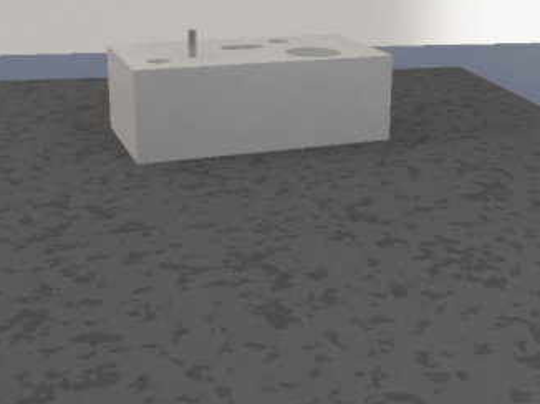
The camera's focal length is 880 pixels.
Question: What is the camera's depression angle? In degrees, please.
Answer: 20°

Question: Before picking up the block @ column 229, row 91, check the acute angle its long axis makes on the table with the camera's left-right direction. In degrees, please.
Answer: 19°

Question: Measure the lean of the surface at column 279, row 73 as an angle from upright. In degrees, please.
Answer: 0°

